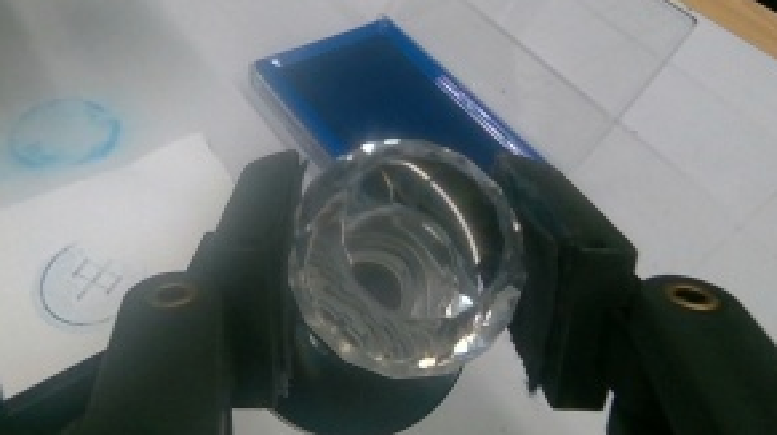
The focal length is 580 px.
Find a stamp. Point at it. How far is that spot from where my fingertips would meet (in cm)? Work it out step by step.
Where the fingertips would meet: pixel (394, 217), depth ≈ 11.2 cm
Stamp: pixel (407, 254), depth ≈ 8.8 cm
Forward = object depth - fingertip depth = 8.8 - 11.2 = -2.4 cm
Right of the fingertips ≈ 0.0 cm
Down from the fingertips ≈ 0.4 cm
Distance = sqrt(forward^2 + right^2 + down^2) = sqrt((-2.4)^2 + 0.0^2 + 0.4^2) = 2.4 cm
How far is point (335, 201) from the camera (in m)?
0.090
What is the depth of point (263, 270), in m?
0.075
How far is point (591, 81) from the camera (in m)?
0.310
